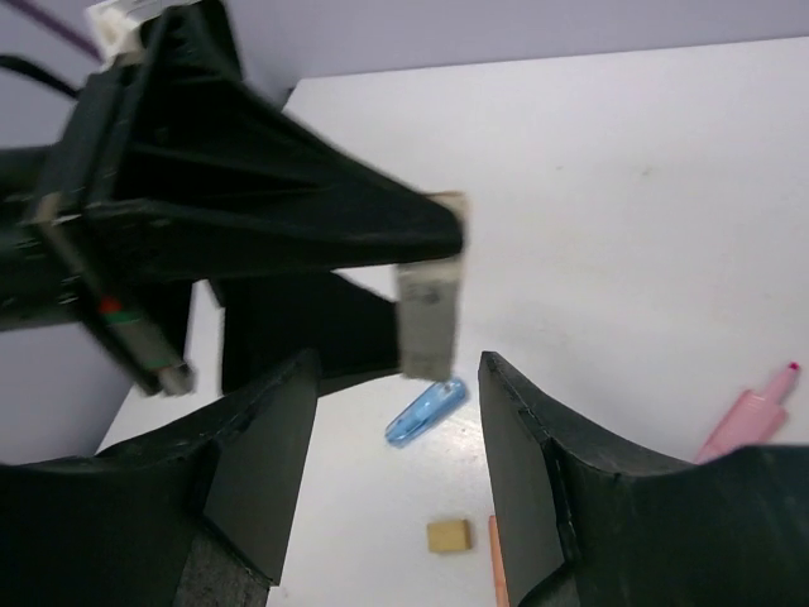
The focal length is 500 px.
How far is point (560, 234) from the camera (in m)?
0.46
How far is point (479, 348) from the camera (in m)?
0.45
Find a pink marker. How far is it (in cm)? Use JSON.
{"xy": [756, 416], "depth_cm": 32.2}
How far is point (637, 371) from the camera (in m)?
0.38
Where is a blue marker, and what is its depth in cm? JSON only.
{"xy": [443, 397], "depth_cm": 43.5}
